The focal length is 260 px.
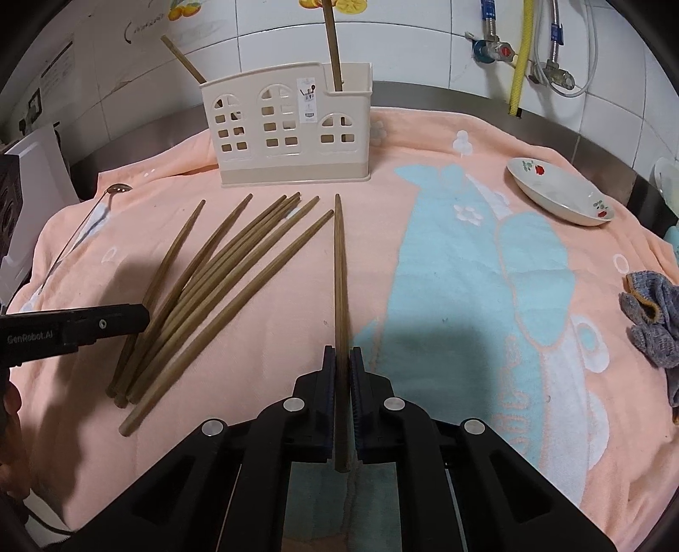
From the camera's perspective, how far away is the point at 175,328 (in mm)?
148

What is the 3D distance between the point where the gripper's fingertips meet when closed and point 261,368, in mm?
43

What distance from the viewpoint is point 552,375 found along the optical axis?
0.114m

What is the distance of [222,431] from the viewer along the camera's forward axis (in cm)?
6.0

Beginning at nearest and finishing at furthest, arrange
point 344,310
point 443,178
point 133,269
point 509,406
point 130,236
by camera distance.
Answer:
point 509,406 → point 344,310 → point 133,269 → point 130,236 → point 443,178

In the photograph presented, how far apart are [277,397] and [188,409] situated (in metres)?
0.052

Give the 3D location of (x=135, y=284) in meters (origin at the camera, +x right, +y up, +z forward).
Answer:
(-0.179, 0.004, 0.180)

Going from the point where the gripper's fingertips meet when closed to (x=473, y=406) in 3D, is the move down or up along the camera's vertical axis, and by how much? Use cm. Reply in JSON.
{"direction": "down", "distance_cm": 2.3}

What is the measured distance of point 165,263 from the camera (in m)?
0.191

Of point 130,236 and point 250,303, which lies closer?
point 250,303

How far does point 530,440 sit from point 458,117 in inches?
16.40

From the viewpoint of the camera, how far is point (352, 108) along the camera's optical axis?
222 mm

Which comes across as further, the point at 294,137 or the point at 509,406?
the point at 294,137

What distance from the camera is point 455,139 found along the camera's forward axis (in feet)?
1.100

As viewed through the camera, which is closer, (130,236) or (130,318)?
(130,318)

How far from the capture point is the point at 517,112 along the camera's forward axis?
0.287m

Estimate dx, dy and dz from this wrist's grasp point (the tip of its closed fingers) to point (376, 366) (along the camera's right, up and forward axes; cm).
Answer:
(1.9, -0.4, 0.2)

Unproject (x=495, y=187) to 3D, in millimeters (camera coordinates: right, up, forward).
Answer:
(212, 138, 289)

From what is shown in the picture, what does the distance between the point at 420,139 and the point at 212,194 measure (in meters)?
0.310

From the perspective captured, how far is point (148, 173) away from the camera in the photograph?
1.172ft

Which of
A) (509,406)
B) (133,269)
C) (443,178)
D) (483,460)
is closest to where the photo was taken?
(483,460)

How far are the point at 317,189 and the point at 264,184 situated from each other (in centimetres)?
6.8

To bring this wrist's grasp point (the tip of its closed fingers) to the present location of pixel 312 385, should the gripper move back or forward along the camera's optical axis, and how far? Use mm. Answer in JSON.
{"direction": "back", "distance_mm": 41}

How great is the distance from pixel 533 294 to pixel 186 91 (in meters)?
0.545

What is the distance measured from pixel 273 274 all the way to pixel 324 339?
0.065 metres

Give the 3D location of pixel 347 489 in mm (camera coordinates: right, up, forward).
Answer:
(4, -87, 89)

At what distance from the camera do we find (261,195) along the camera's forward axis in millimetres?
269
